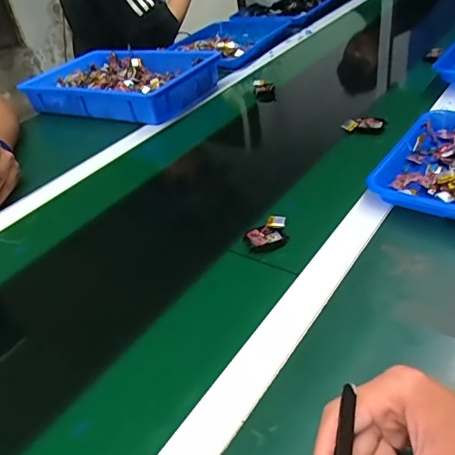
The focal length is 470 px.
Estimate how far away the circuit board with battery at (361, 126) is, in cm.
75.6
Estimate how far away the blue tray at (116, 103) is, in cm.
99.6
